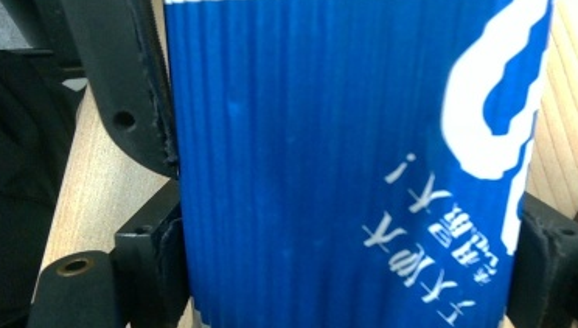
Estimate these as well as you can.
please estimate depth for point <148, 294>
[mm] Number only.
62
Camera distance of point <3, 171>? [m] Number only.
0.185
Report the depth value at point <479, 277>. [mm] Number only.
49
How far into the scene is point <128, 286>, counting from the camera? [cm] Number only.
6.2
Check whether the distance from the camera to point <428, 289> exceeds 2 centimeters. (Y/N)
Y.
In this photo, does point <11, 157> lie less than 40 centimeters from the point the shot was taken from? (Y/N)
Y.
